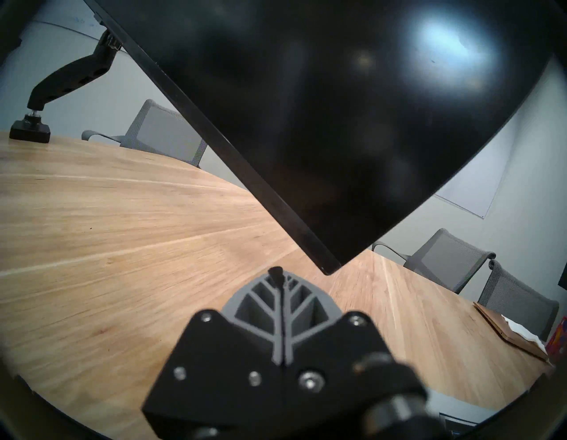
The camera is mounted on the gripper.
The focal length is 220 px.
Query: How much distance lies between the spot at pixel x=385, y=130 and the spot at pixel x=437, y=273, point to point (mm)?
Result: Straight line: 1236 mm.
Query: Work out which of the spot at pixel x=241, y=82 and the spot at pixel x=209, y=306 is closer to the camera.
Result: Looks like the spot at pixel x=241, y=82.
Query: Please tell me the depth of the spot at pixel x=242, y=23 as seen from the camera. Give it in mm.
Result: That's 132 mm.
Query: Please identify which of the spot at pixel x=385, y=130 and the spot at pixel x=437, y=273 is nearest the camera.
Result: The spot at pixel x=385, y=130 is closest.
